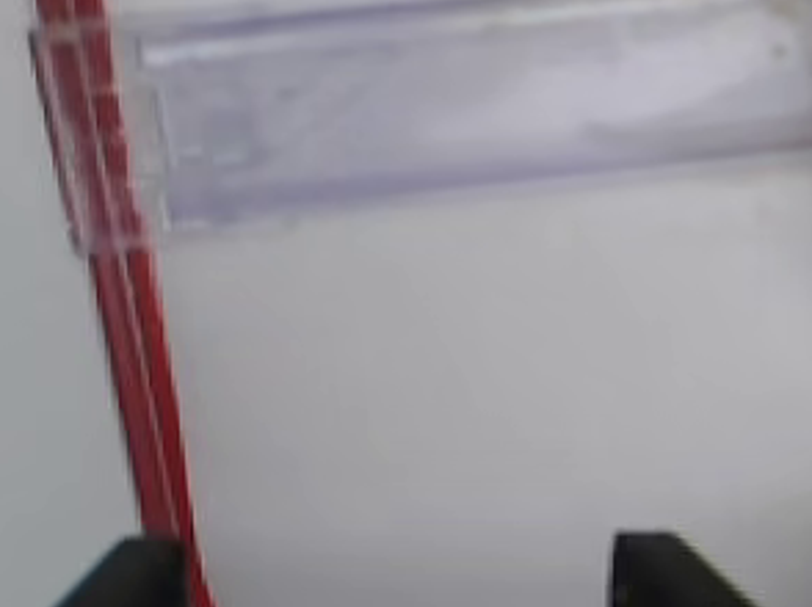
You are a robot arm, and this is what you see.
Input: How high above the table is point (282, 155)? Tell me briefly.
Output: It's 0.000m up.
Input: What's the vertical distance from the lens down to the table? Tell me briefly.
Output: It's 0.219m up.
